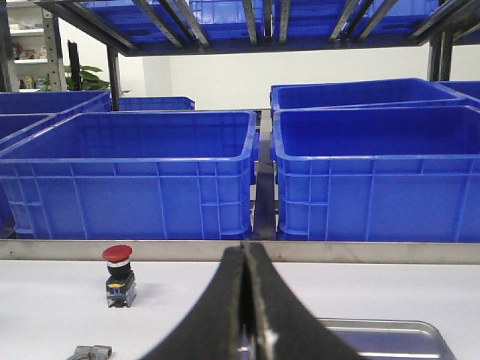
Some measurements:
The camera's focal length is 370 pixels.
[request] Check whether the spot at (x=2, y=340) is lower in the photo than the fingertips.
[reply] yes
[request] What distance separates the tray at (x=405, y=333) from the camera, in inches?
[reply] 16.6
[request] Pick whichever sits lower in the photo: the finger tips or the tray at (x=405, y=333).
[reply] the tray at (x=405, y=333)
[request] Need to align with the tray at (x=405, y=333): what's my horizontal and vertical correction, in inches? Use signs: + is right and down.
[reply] (7.3, 9.8)
